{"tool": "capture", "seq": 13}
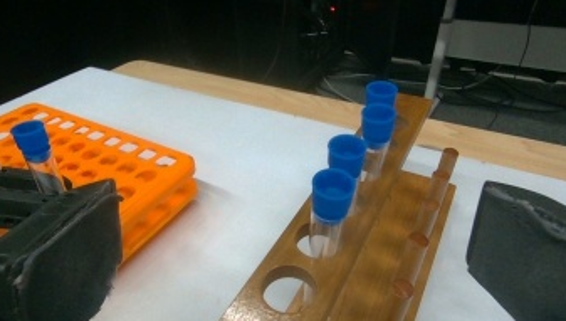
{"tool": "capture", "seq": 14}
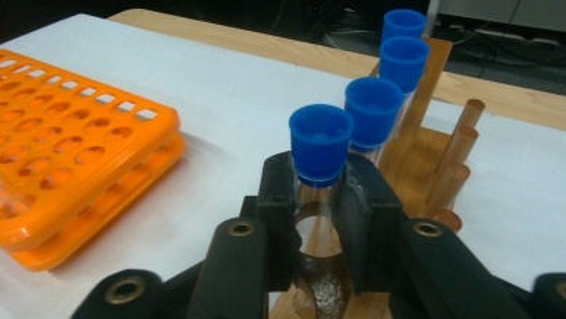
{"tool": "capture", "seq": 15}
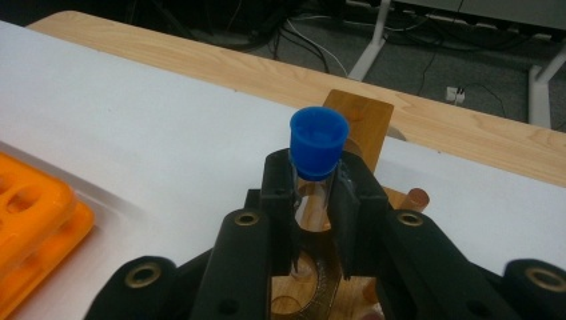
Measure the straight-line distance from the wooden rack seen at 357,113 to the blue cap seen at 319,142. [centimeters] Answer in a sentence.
I'd say 8.4 cm.
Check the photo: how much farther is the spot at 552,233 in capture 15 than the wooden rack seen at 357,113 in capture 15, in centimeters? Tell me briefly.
4.8 cm farther.
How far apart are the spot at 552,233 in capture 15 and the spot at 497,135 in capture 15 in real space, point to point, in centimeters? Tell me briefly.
Roughly 11.9 cm.
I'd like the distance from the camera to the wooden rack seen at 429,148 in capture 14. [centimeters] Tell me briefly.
About 23.1 cm.
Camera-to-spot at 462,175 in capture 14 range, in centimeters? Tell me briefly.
Maybe 14.0 cm.
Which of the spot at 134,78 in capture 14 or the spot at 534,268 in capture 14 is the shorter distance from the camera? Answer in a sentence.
The spot at 534,268 in capture 14 is closest.
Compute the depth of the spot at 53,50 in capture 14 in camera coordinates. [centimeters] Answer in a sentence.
It's about 42.1 cm away.
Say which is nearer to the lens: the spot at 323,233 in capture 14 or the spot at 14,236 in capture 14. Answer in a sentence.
It's the spot at 323,233 in capture 14.
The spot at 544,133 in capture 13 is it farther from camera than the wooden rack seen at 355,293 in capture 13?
Yes
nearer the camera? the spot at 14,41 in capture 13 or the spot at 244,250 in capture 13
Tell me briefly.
The spot at 244,250 in capture 13, it seems.
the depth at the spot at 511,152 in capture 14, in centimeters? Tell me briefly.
Estimated at 24.7 cm.
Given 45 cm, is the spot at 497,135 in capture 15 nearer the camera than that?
Yes
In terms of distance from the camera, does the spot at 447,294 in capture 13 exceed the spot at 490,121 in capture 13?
No
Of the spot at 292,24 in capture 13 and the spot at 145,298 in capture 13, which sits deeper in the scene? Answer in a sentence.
The spot at 292,24 in capture 13 is deeper.
